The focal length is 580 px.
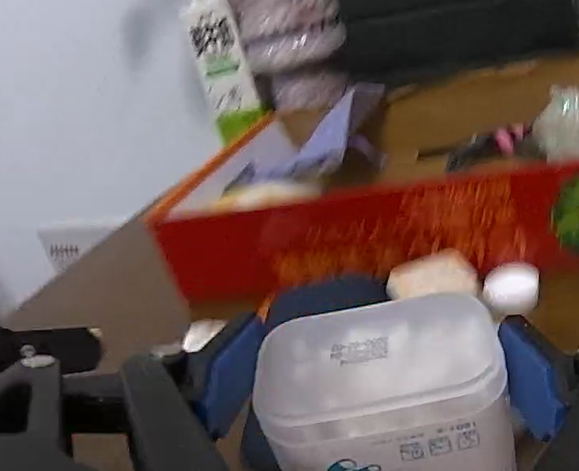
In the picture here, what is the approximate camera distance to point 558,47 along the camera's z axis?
50.2 cm

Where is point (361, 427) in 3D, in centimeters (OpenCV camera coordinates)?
(1.3, 3.7, 10.9)

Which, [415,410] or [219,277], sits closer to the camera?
[415,410]

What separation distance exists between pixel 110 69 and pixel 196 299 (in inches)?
27.94

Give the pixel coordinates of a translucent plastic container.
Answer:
(385, 397)

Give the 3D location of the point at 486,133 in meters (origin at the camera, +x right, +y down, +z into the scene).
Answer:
(0.170, -0.087, 0.485)

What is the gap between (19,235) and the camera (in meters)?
1.43

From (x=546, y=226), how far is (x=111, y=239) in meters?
0.46

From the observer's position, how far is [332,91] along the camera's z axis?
67.8cm

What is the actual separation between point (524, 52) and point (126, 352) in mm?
449

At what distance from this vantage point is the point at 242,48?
71.1cm

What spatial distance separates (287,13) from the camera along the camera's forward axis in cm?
62.5

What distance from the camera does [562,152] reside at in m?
0.38

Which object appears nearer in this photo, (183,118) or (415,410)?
(415,410)

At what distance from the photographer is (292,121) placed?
55.7 centimetres

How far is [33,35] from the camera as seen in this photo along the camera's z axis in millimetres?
1050

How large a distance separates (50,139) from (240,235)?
3.146 feet

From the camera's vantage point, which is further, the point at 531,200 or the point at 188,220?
the point at 188,220
